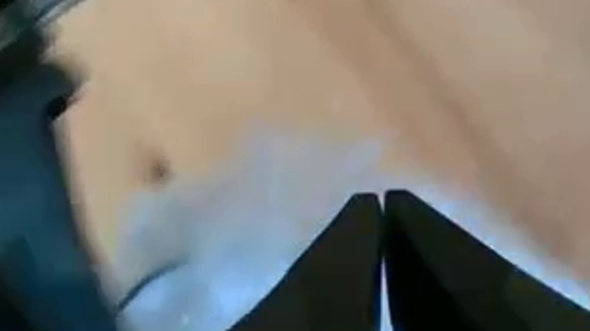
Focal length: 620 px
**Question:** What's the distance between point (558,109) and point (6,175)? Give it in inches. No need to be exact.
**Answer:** 9

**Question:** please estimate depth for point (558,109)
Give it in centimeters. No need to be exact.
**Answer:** 28

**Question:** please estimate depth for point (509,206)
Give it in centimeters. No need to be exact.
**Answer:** 27

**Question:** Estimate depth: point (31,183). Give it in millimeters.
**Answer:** 120

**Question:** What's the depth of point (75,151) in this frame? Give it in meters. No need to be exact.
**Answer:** 0.30

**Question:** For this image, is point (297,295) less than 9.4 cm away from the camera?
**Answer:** Yes.

